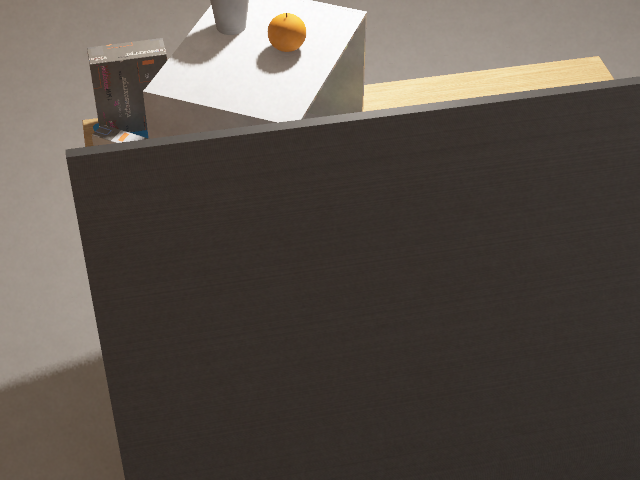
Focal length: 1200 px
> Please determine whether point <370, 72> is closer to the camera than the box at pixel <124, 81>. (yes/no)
no
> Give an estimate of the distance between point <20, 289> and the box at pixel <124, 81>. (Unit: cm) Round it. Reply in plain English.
The box at pixel <124, 81> lies at a distance from point <20, 289> of about 98 centimetres.
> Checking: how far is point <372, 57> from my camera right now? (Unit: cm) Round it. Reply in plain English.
Along the camera's viewing axis, point <372, 57> is 419 centimetres out.
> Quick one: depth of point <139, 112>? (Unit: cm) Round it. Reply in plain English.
Point <139, 112> appears at a camera distance of 269 centimetres.
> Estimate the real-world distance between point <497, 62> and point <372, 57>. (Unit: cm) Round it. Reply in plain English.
Point <372, 57> lies at a distance from point <497, 62> of about 44 centimetres.
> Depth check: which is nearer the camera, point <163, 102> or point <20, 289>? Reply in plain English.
Between point <163, 102> and point <20, 289>, the lens is nearest to point <163, 102>.
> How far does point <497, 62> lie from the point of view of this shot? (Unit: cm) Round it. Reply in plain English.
Point <497, 62> appears at a camera distance of 417 centimetres.
